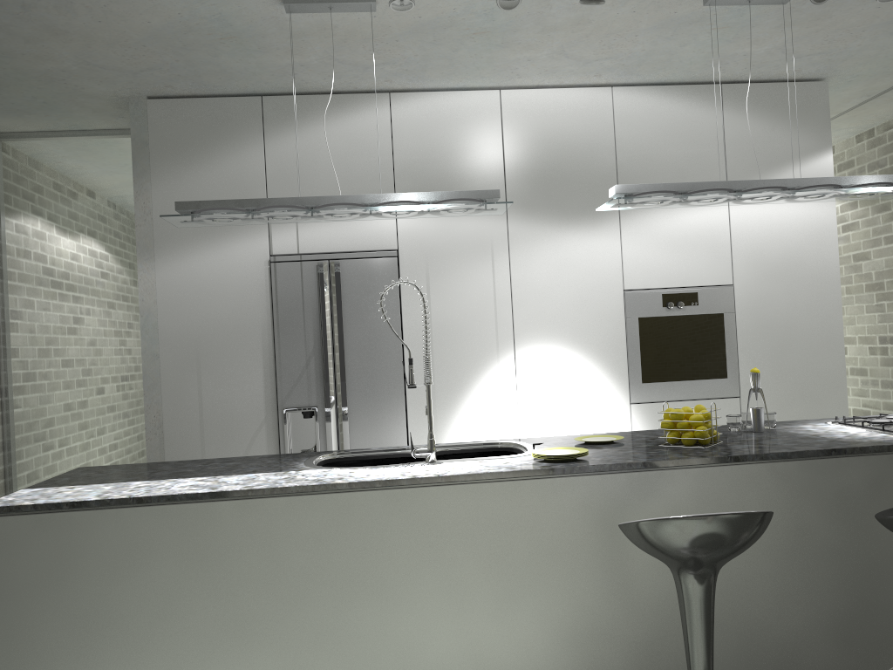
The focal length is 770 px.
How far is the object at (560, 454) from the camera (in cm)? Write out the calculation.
Edge pixels: (532, 453), (588, 453)
Real span ≈ 21.4 cm
Span in the image = 588 − 532 = 56 px
Distance = focal length × real span / span in the image = 770 × 21.4 / 56 = 294.2 cm
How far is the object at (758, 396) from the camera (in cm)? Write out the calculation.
Edge pixels: (751, 369), (751, 424)
Real span ≈ 24.6 cm
Span in the image = 424 − 369 = 55 px
Distance = focal length × real span / span in the image = 770 × 24.6 / 55 = 344.4 cm
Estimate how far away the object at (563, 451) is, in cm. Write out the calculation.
Edge pixels: (532, 452), (588, 451)
Real span ≈ 21.3 cm
Span in the image = √((588 − 532)² + (452 − 451)²) = 56 px
Distance = focal length × real span / span in the image = 770 × 21.3 / 56 = 292.9 cm
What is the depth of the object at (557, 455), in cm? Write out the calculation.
Edge pixels: (533, 456), (588, 453)
Real span ≈ 21.2 cm
Span in the image = √((588 − 533)² + (456 − 453)²) = 55 px
Distance = focal length × real span / span in the image = 770 × 21.2 / 55 = 296.8 cm
